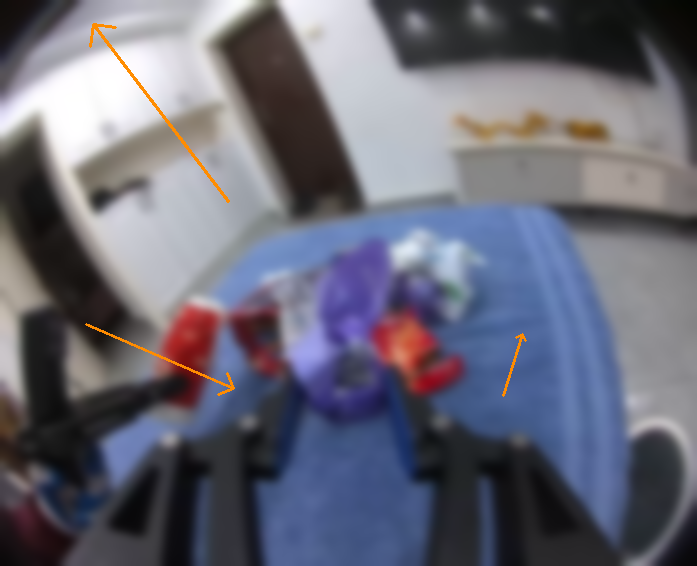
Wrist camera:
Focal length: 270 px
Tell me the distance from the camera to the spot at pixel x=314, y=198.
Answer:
The camera is 2.36 metres from the spot at pixel x=314, y=198.
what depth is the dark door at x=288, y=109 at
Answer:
Approximately 1.82 metres.
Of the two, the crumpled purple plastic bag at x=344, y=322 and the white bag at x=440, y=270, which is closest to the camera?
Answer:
The crumpled purple plastic bag is nearer the lens.
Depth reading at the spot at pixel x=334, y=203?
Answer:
It's about 2.09 metres away.
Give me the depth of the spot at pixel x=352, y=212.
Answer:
It's roughly 1.79 metres from the lens.
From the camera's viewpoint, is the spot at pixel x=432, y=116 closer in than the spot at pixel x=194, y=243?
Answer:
yes
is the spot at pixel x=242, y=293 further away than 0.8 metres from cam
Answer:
no
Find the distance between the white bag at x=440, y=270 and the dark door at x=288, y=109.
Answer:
My estimate is 2.35 metres.
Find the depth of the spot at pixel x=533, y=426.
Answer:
0.13 metres or so.
